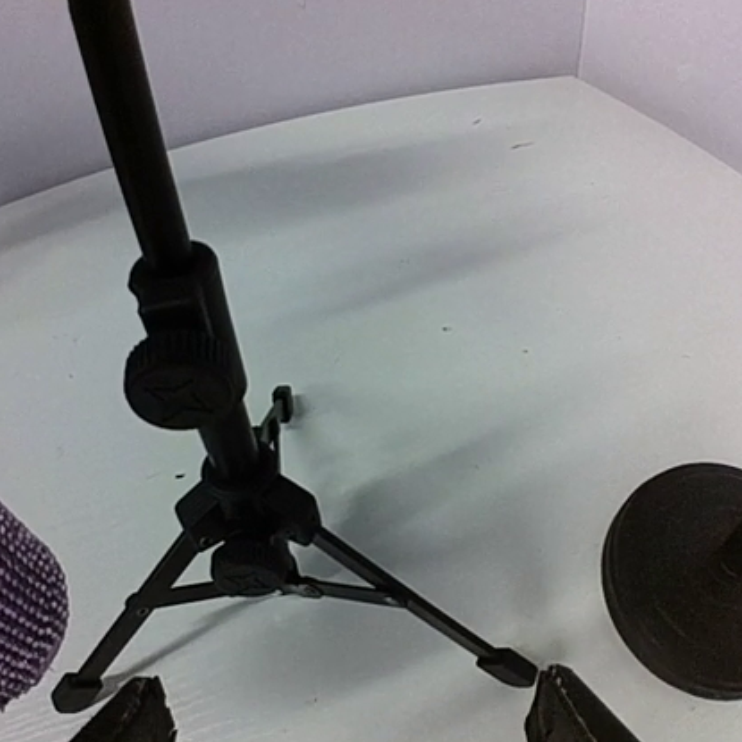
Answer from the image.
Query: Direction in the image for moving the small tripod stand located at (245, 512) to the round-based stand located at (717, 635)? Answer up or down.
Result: down
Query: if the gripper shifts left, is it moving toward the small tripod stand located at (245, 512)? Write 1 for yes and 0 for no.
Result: 1
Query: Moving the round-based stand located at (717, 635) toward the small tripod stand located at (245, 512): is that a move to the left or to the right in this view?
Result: left
